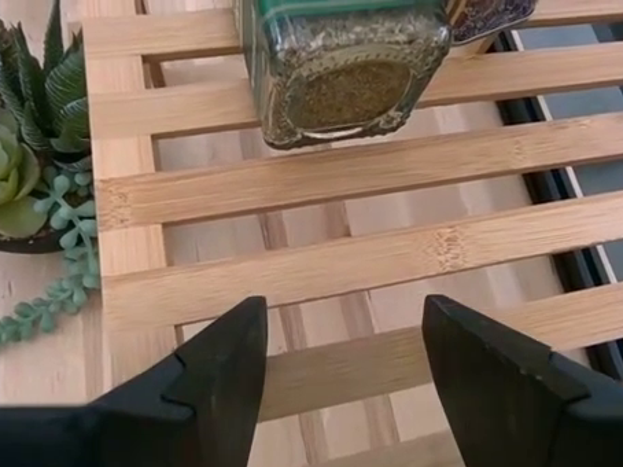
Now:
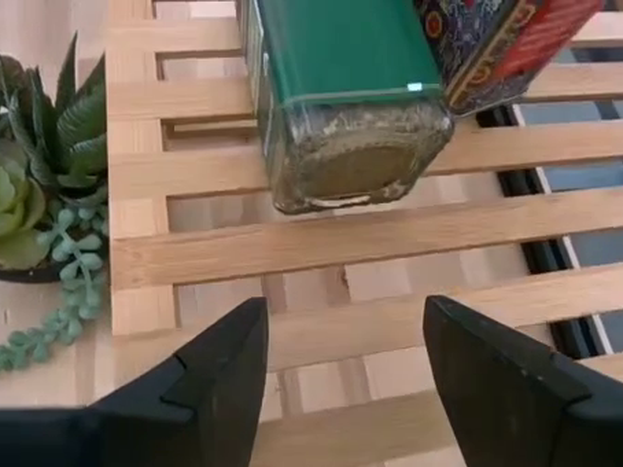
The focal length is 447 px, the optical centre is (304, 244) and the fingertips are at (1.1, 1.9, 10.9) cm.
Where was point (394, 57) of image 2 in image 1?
out of view
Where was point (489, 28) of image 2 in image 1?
out of view
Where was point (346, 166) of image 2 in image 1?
[337, 88]
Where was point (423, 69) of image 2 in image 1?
out of view
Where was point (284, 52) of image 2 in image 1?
out of view
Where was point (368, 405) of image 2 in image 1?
[370, 339]
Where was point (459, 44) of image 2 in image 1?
out of view
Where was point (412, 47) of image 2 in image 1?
out of view
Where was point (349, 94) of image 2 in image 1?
[336, 3]
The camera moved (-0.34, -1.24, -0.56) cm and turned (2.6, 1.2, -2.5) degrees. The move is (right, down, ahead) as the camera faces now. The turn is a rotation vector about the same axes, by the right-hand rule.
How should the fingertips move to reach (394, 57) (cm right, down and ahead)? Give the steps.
Match in image 1: out of view, so can't triangulate
Depth ≈ 10.1 cm
Right of the camera = (x − centre x) × depth / focal length = (394 − 304) × 10.1 / 447 = 2.0 cm
Down from the camera = (y − centre y) × depth / focal length = (57 − 244) × 10.1 / 447 = -4.2 cm
From the fingertips = (right, down, depth) − fingertips = (2.0, -4.2, 10.1) − (1.1, 1.9, 10.9) = (0.9, -6.1, -0.8) cm
Between the fingers? no
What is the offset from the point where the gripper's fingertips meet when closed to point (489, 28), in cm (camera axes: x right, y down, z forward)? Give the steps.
Match in image 1: out of view, so can't triangulate
Depth ≈ 10.7 cm
Right of the camera = (x − centre x) × depth / focal length = (489 − 304) × 10.7 / 447 = 4.4 cm
Down from the camera = (y − centre y) × depth / focal length = (28 − 244) × 10.7 / 447 = -5.2 cm
From the fingertips = (right, down, depth) − fingertips = (4.4, -5.2, 10.7) − (1.1, 1.9, 10.9) = (3.3, -7.1, -0.2) cm
Between the fingers? no
